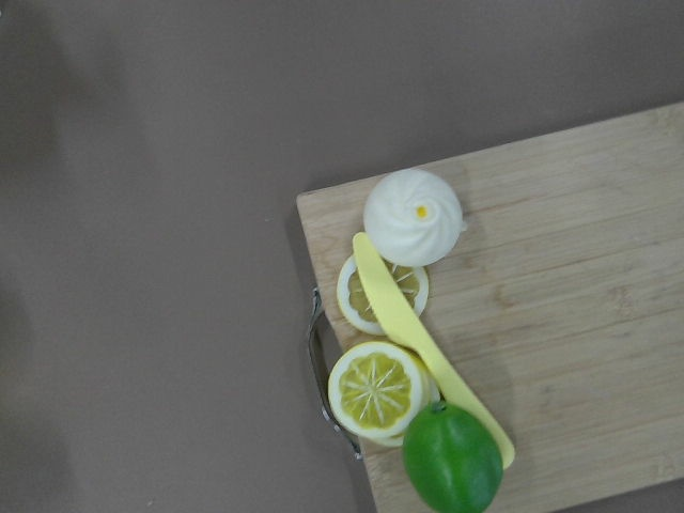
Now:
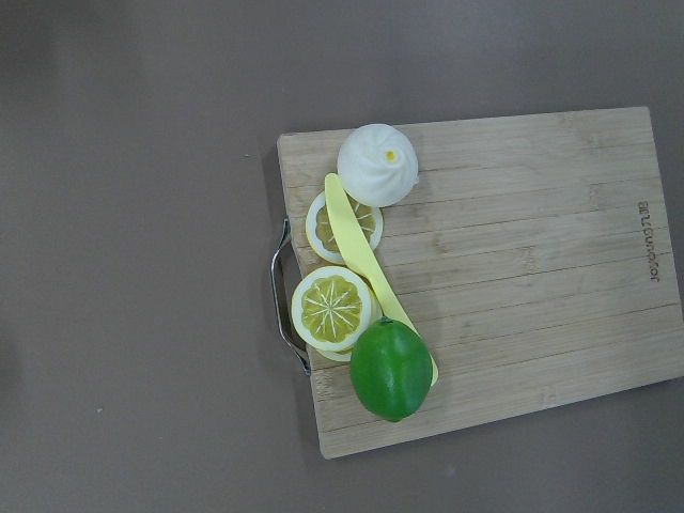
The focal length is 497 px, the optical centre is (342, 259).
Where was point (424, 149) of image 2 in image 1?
[472, 185]
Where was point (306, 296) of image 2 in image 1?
[343, 379]
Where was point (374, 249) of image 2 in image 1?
[421, 313]
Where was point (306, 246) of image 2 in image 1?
[340, 318]
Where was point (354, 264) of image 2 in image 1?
[397, 335]
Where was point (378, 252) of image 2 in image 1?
[427, 316]
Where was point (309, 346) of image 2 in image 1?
[355, 433]
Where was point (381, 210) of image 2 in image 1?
[424, 267]
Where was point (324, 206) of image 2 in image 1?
[355, 272]
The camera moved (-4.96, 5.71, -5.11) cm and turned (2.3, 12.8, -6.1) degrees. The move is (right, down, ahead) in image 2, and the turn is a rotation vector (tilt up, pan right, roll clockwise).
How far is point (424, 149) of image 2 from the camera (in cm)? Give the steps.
Match in image 1: (472, 185)
Lens distortion: small
With the camera's turn undone = (472, 185) rotated by (-2.3, -12.8, 6.1) degrees = (364, 215)
Disparity in y = 215 − 149 = 66 px
Pixels from centre = 215 − 259 = -44 px
Depth = (focal length × move down − pixels from centre × move ahead) ÷ disparity = (497 × 5.71 − (-44) × (-5.11)) ÷ 66 = (2837.87 − 224.84) ÷ 66 = 2613.03 ÷ 66 = 39.6 cm
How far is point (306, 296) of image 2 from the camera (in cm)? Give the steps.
Match in image 1: (343, 379)
Lens distortion: small
With the camera's turn undone = (343, 379) rotated by (-2.3, -12.8, 6.1) degrees = (215, 397)
Disparity in y = 397 − 296 = 101 px
Pixels from centre = 397 − 259 = 138 px
Depth = (focal length × move down − pixels from centre × move ahead) ÷ disparity = (497 × 5.71 − 138 × (-5.11)) ÷ 101 = (2837.87 − (-705.18)) ÷ 101 = 3543.05 ÷ 101 = 35.1 cm
